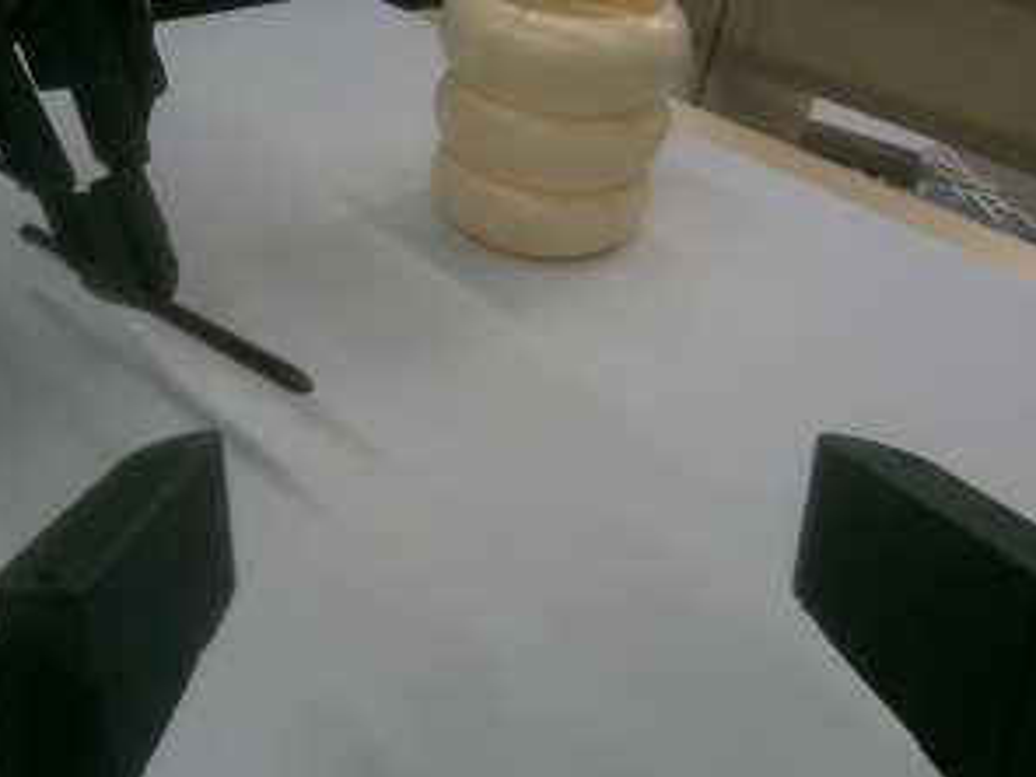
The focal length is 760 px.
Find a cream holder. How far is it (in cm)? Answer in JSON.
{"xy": [558, 124], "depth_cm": 29.6}
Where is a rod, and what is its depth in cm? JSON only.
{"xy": [236, 348], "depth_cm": 25.9}
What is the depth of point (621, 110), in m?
0.296
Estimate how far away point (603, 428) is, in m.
0.264
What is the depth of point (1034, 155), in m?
1.294
